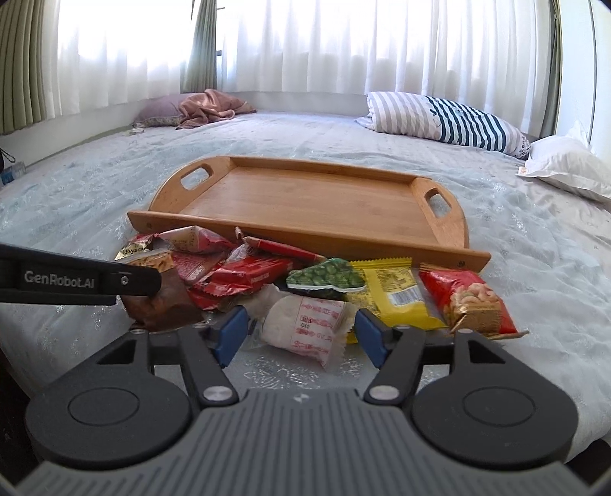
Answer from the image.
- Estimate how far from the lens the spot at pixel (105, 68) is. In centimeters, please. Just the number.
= 84
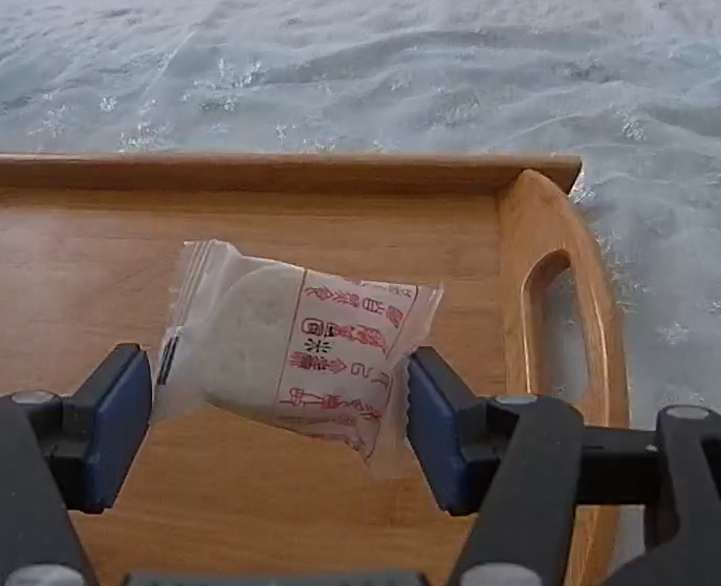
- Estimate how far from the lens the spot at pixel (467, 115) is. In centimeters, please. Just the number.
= 46
